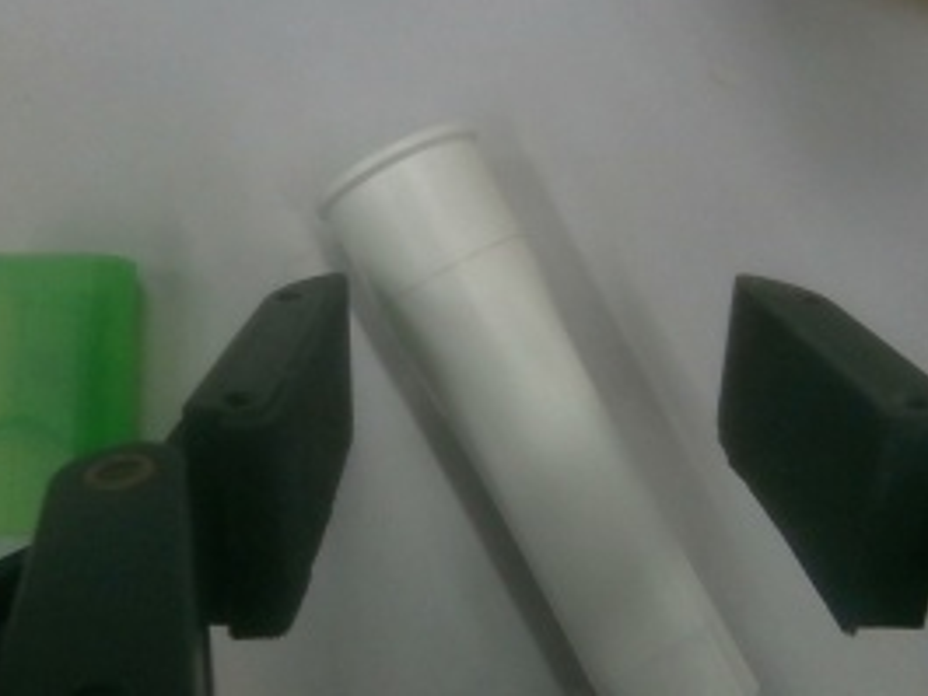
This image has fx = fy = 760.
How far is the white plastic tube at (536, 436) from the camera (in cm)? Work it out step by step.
Real span ≈ 2.0 cm
Edges: (477, 468), (601, 403)
Span in the image = √((601 − 477)² + (468 − 403)²) = 140 px
Distance = focal length × real span / span in the image = 760 × 2.0 / 140 = 10.9 cm
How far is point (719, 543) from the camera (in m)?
0.123
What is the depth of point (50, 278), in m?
0.109
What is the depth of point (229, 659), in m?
0.113
